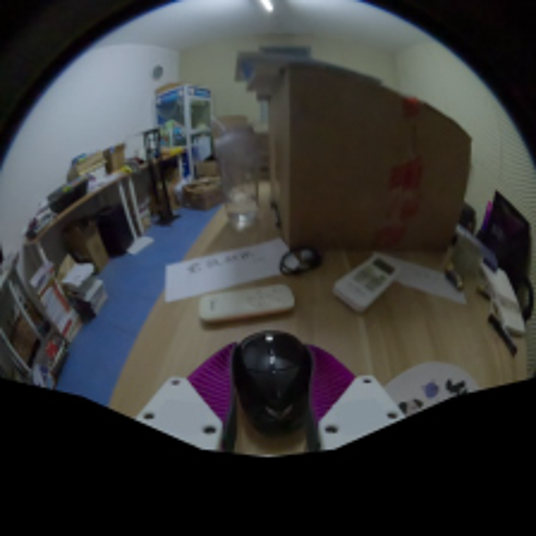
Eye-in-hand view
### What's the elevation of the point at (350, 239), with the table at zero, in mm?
26 mm

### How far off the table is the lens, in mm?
206 mm

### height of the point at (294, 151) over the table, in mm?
175 mm

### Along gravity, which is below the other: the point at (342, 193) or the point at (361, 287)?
the point at (361, 287)

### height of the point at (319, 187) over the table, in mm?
120 mm

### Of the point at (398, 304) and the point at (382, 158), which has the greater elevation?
the point at (382, 158)

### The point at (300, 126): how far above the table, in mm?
213 mm

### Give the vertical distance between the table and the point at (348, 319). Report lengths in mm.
0 mm

